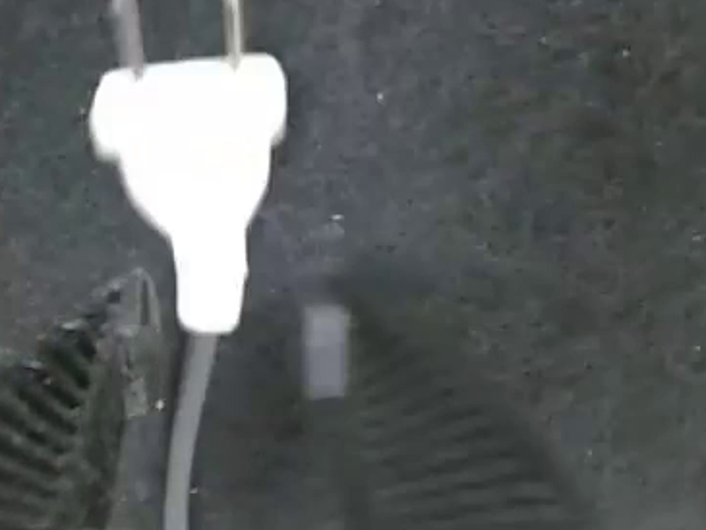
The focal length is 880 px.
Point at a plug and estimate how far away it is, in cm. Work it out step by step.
Location: (188, 130)
Edge pixels: (92, 125), (269, 158)
Size in pixels = √((269 − 92)² + (158 − 125)²) = 180 px
True size ≈ 2.5 cm
Depth = focal length × true size ÷ size in pixels = 880 × 2.5 ÷ 180 = 12.2 cm
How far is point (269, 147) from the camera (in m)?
0.13
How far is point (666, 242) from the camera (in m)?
0.14
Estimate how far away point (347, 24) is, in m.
0.12
